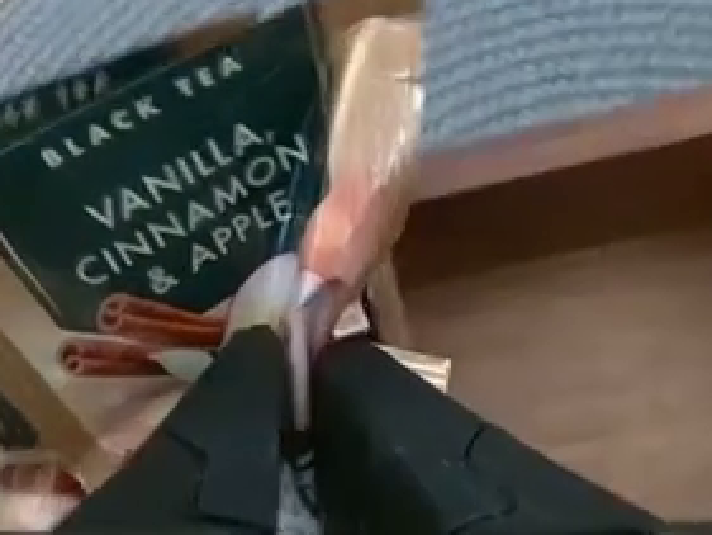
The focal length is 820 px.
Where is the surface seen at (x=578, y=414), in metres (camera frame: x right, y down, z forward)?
(0.039, 0.026, 0.160)

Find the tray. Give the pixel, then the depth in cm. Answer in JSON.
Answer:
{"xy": [710, 297], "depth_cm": 15.9}

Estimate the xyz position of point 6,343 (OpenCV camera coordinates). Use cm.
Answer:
(-5.0, 1.1, 11.1)

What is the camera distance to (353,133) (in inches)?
3.91

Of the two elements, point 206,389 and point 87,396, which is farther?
point 87,396

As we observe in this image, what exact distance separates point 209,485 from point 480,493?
21mm

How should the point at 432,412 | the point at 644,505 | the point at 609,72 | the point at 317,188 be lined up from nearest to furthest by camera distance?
the point at 432,412 → the point at 317,188 → the point at 644,505 → the point at 609,72

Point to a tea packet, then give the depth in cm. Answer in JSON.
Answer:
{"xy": [150, 196], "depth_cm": 10.5}

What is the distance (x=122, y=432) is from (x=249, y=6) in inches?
4.95

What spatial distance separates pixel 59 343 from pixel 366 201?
4.8cm

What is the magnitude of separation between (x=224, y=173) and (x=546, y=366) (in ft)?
0.28

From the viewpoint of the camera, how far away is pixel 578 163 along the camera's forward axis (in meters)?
0.13

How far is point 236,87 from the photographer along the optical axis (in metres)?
0.10

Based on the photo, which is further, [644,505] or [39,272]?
[644,505]

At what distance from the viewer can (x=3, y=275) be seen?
4.24 inches

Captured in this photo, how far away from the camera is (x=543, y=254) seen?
0.16 m

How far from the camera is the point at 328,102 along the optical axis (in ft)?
0.34

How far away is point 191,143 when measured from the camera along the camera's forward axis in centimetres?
10.3

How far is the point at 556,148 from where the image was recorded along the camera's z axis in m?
0.13
